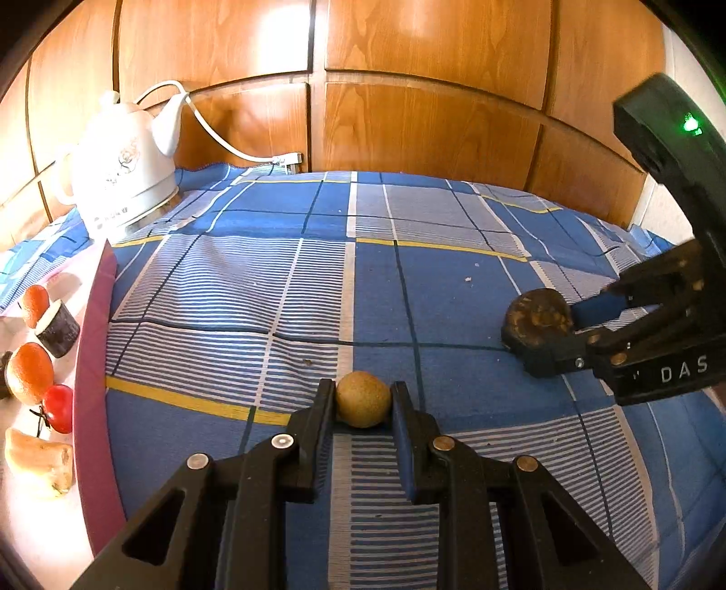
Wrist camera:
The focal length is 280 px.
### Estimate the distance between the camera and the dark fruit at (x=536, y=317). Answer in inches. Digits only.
5.3

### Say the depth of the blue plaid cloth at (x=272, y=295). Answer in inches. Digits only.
6.6

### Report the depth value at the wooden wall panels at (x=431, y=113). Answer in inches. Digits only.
13.0

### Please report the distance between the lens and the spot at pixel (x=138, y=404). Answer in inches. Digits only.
4.0

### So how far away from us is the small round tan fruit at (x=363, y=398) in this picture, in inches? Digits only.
4.1

